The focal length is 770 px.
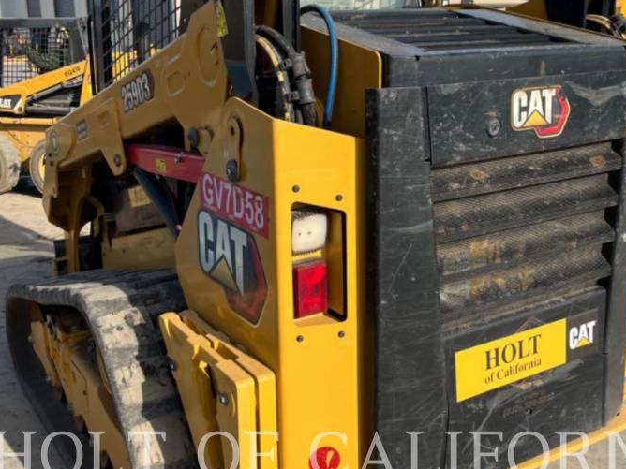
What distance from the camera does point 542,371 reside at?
2.42 metres

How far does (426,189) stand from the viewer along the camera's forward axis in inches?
80.7

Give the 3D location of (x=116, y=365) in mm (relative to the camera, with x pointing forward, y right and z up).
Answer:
(2578, -643, -429)

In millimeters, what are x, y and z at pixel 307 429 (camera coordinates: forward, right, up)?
(2140, -13, -530)

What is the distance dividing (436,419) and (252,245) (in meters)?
0.73

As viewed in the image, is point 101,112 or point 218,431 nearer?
point 218,431

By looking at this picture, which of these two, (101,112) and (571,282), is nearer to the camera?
(571,282)

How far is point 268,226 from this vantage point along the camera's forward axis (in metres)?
1.99

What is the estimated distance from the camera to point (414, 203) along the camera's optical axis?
2043mm

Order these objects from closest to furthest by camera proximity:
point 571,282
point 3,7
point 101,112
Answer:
point 571,282, point 101,112, point 3,7

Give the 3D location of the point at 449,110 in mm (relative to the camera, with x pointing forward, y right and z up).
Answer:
(2030, 362, 329)

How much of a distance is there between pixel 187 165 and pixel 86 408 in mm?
1264

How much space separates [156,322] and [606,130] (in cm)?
164

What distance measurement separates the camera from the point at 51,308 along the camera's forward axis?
367cm

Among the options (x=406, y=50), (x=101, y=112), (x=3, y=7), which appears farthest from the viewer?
(x=3, y=7)

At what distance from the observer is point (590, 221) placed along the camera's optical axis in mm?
2447

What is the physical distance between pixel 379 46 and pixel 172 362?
4.04ft

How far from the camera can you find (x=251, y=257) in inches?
82.6

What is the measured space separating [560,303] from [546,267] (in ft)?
0.43

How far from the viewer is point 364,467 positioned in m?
2.23

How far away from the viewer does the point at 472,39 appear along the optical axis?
234 centimetres

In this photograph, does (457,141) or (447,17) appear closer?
(457,141)

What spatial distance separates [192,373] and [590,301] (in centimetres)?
127
